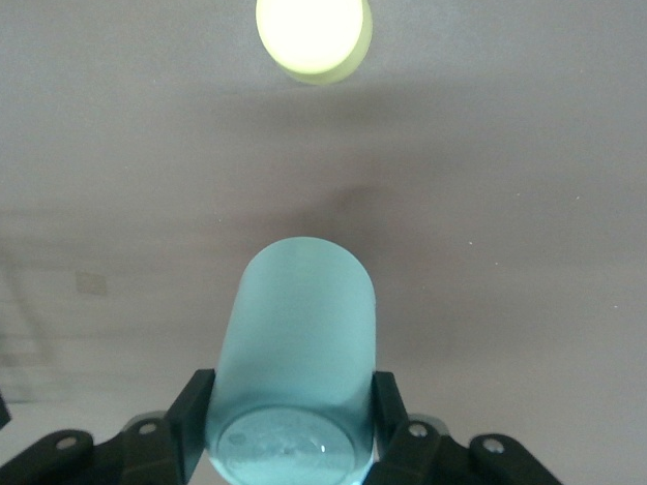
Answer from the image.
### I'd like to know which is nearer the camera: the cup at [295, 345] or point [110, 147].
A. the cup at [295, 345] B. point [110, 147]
A.

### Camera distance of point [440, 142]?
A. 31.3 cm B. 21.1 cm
A.

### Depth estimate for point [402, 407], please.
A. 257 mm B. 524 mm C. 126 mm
C.

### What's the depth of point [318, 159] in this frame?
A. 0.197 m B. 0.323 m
B.

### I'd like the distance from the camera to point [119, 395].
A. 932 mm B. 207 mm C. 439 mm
C.

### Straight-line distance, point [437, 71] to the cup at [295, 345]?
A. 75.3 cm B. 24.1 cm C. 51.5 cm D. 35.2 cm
B.

